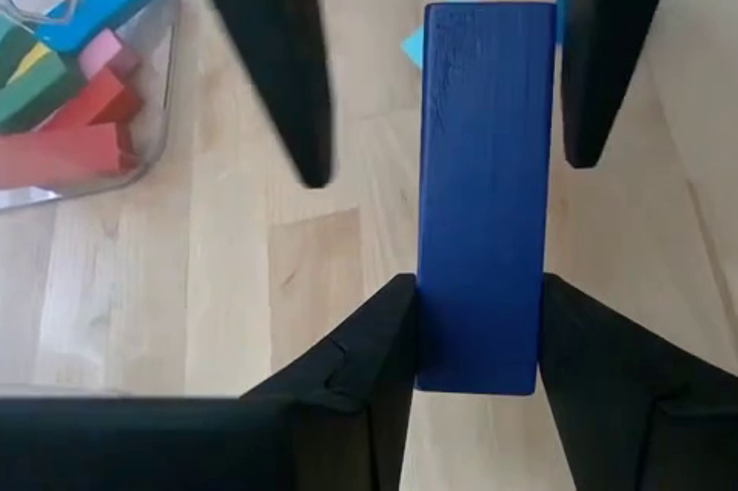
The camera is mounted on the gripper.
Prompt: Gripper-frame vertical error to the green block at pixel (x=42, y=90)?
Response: 1.2 inches up

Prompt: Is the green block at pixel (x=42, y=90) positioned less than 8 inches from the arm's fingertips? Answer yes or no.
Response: no

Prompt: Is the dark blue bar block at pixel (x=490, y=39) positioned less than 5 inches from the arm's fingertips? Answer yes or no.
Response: yes

